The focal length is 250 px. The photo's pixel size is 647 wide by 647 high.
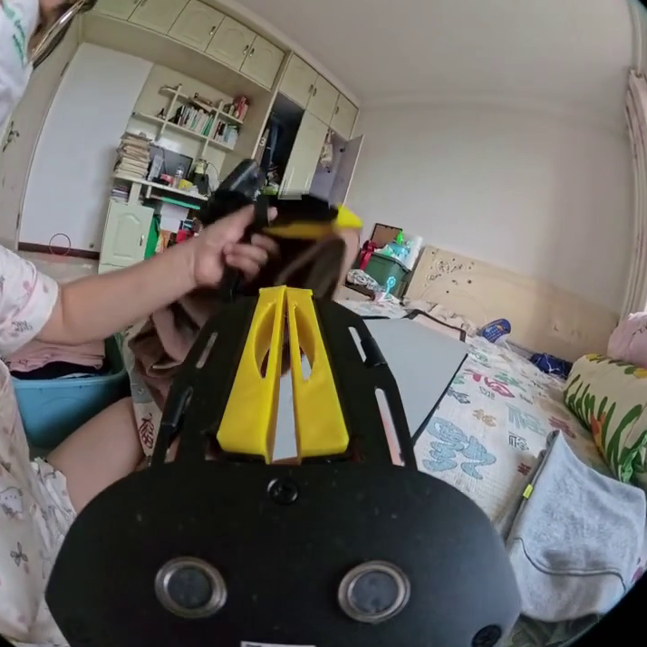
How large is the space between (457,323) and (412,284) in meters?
1.128

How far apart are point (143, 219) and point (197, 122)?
201.4 cm

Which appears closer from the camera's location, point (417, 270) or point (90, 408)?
point (90, 408)

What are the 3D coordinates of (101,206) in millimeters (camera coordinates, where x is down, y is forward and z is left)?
(-1843, 2809, 3560)

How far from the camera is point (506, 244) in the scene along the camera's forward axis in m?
3.068

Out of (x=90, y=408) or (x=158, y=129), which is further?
(x=158, y=129)

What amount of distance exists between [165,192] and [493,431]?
4.316 m

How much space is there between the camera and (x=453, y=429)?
706mm

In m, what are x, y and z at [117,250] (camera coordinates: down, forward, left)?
(-0.968, 2.701, 2.850)

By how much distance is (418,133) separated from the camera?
3690 mm

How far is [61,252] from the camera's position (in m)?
2.580

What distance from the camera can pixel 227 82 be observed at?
288.1cm

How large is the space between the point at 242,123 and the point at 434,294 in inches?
173.05

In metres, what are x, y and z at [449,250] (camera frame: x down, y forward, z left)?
(-1.061, 3.603, -1.950)

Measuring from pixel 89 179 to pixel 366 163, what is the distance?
5018 mm

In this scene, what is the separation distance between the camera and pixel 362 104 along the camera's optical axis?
4.229m

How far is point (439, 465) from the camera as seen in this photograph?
0.537 meters

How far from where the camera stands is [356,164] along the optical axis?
177.17 inches

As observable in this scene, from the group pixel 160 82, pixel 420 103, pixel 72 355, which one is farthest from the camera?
pixel 420 103

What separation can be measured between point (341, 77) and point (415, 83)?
144.2 centimetres

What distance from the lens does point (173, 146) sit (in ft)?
10.226

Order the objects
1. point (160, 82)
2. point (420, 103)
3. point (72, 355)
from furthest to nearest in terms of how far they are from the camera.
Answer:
point (420, 103), point (160, 82), point (72, 355)

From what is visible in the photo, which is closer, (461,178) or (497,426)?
(497,426)
